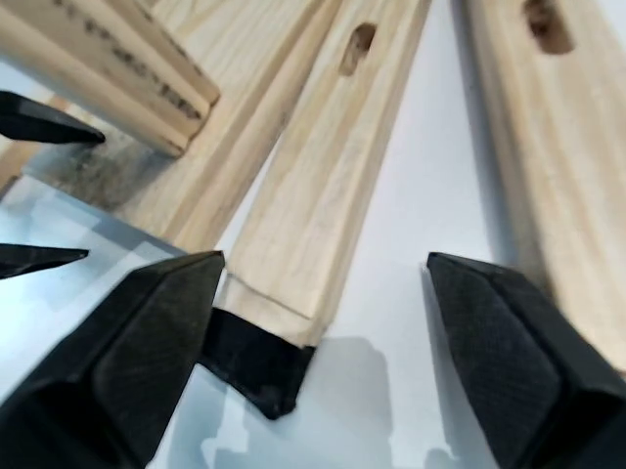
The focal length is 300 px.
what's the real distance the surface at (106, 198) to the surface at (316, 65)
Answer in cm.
11.5
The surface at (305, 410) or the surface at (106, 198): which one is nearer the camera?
surface at (305, 410)
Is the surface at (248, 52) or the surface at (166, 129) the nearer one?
surface at (166, 129)
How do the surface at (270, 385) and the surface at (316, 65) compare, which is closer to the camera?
surface at (270, 385)
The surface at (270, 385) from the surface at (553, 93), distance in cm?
13.0
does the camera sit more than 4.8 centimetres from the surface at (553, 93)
Yep.
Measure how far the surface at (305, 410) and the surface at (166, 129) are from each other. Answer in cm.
11.8
